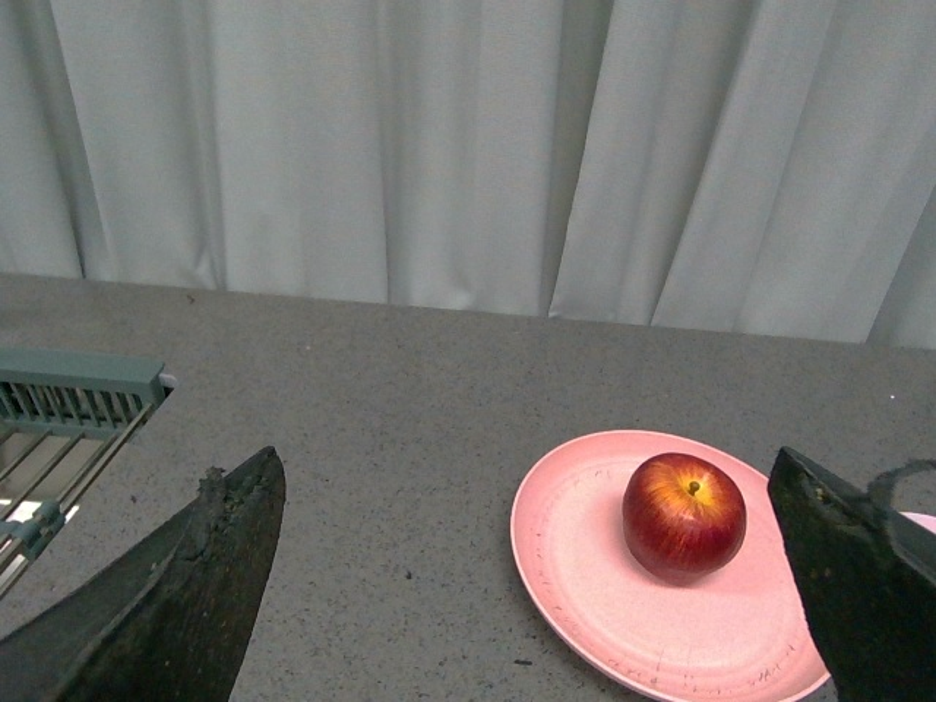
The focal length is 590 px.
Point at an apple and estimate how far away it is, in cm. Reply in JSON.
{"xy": [683, 511], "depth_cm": 37.4}
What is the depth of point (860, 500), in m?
0.08
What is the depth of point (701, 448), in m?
0.49
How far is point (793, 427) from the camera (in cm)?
57.2
